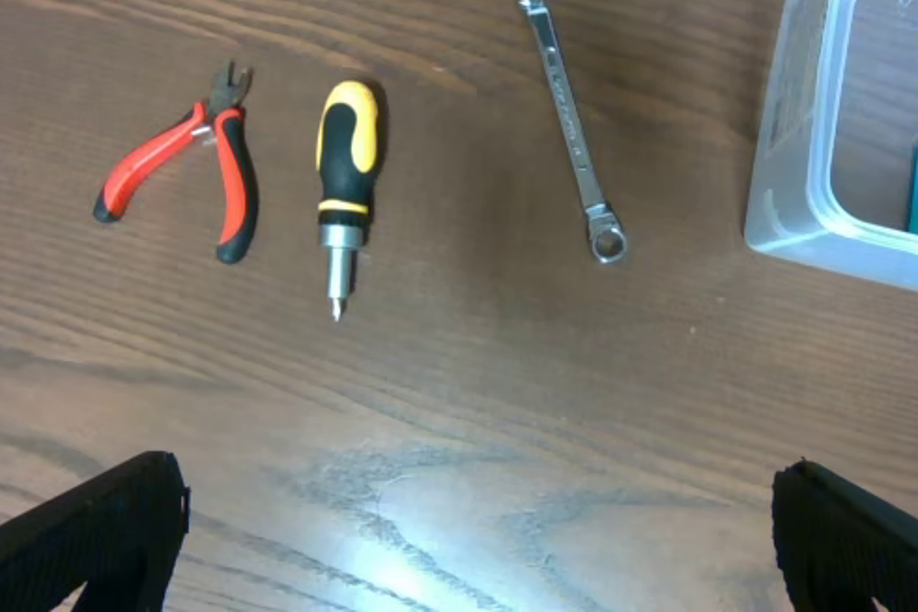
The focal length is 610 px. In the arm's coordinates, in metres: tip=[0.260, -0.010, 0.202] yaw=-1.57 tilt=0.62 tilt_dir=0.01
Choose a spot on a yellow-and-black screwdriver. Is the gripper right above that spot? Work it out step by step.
Yellow-and-black screwdriver: at (346, 160)
Where the gripper would land: (481, 413)
Offset right in the image ≈ -0.068 m
Offset up in the image ≈ 0.122 m
Image right, in the arm's axes = (cos(yaw), sin(yaw)) = (cos(-1.57), sin(-1.57)) = (0.001, -1.000)
Image up, in the arm's axes = (-sin(yaw), cos(yaw)) = (1.000, 0.001)
Move = offset right × image right + offset up × image up = -0.068 × (0.001, -1.000) + 0.122 × (1.000, 0.001) = (0.122, 0.068) m
New position = tip + move = (0.260, -0.010) + (0.122, 0.068) = (0.382, 0.058) m
Distance to move = √(0.122² + 0.068²) = 0.140 m
Lined up (within 0.02 m)? 0.140 ≥ 0.02, so no
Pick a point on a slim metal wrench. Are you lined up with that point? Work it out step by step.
Slim metal wrench: at (608, 238)
Where the gripper would land: (481, 413)
Offset right in the image ≈ 0.064 m
Offset up in the image ≈ 0.089 m
Image right, in the arm's axes = (cos(yaw), sin(yaw)) = (cos(-1.57), sin(-1.57)) = (0.001, -1.000)
Image up, in the arm's axes = (-sin(yaw), cos(yaw)) = (1.000, 0.001)
Move = offset right × image right + offset up × image up = 0.064 × (0.001, -1.000) + 0.089 × (1.000, 0.001) = (0.089, -0.064) m
New position = tip + move = (0.260, -0.010) + (0.089, -0.064) = (0.349, -0.074) m
Distance to move = √(0.089² + (-0.064)²) = 0.110 m
Lined up (within 0.02 m)? 0.110 ≥ 0.02, so no
